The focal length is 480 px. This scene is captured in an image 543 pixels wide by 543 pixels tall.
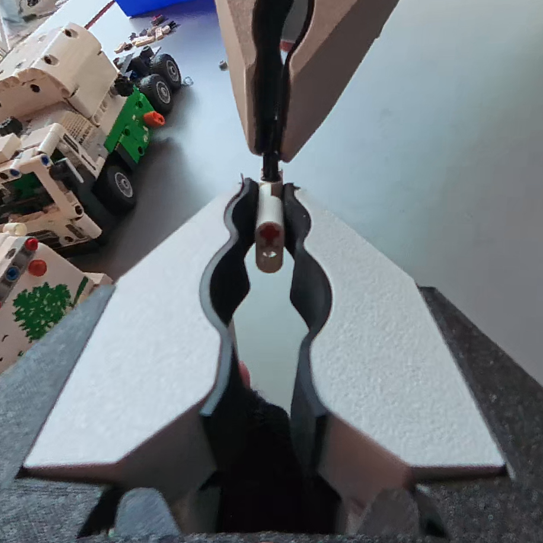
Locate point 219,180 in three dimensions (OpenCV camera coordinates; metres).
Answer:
(-0.033, -0.059, 0.300)

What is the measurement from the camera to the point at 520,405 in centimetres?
7.4

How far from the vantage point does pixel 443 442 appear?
6.9cm

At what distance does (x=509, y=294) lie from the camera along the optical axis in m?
0.181

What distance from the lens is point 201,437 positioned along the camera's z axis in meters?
0.070

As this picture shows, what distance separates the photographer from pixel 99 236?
28.6cm

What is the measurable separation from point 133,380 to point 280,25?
0.116m

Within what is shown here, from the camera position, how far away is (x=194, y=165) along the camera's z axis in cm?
32.2

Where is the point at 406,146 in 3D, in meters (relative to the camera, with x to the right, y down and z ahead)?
(0.072, -0.068, 0.250)

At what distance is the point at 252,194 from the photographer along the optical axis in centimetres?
12.7

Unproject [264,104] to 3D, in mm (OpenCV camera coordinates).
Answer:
(-2, -50, 138)

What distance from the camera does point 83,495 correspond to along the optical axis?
63 mm

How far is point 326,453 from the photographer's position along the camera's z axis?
0.242ft
